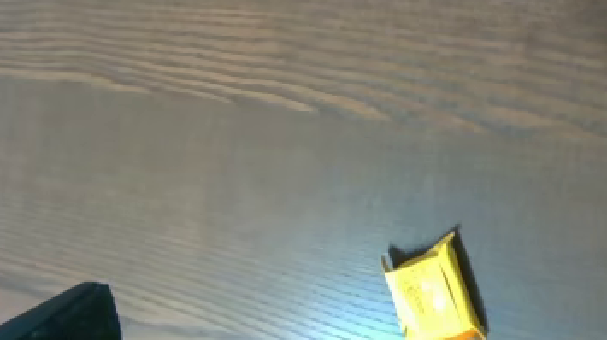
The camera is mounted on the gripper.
fingers to the yellow packet forward along the approach axis	20.3 centimeters
the yellow packet left/right of gripper	right
